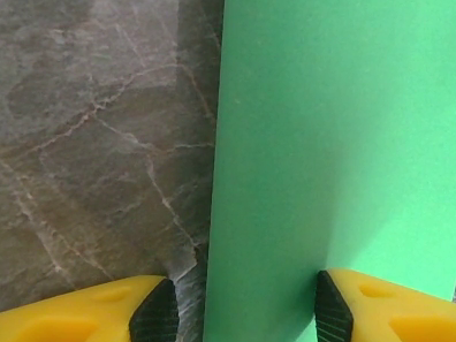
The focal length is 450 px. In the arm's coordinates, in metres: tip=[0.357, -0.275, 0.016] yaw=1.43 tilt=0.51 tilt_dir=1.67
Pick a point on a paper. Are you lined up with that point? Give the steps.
Paper: at (378, 74)
Going straight down, the gripper lands at: (239, 288)
Error right in the picture ≈ 0.033 m
Error up in the picture ≈ 0.041 m
Picture right, in the arm's axes = (cos(yaw), sin(yaw)) = (cos(1.43), sin(1.43)) = (0.140, 0.990)
Picture up, in the arm's axes = (-sin(yaw), cos(yaw)) = (-0.990, 0.140)
Move = error right × picture right + error up × picture up = 0.033 × (0.140, 0.990) + 0.041 × (-0.990, 0.140) = (-0.036, 0.038) m
Target = tip + move = (0.357, -0.275) + (-0.036, 0.038) = (0.321, -0.237) m
Distance to move = √((-0.036)² + 0.038²) = 0.052 m
Lined up (within 0.02 m)? 0.052 ≥ 0.02, so no
